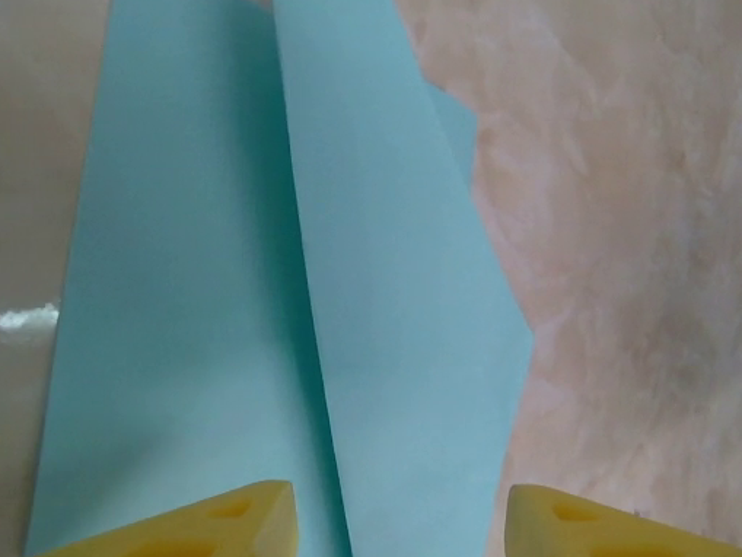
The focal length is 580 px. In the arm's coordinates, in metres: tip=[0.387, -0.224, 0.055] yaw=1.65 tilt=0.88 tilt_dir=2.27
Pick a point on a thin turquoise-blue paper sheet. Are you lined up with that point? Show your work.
Thin turquoise-blue paper sheet: at (188, 397)
Spot straight below the gripper: (272, 461)
Error right in the image ≈ -0.019 m
Error up in the image ≈ 0.017 m
Image right, in the arm's axes = (cos(yaw), sin(yaw)) = (cos(1.65), sin(1.65)) = (-0.079, 0.997)
Image up, in the arm's axes = (-sin(yaw), cos(yaw)) = (-0.997, -0.079)
Move = error right * image right + error up * image up = -0.019 * (-0.079, 0.997) + 0.017 * (-0.997, -0.079) = (-0.015, -0.020) m
New position = tip + move = (0.387, -0.224) + (-0.015, -0.020) = (0.372, -0.244) m
Distance to move = sqrt((-0.015)^2 + (-0.020)^2) = 0.025 m
Lined up (within 0.02 m)? 0.025 >= 0.02, so no
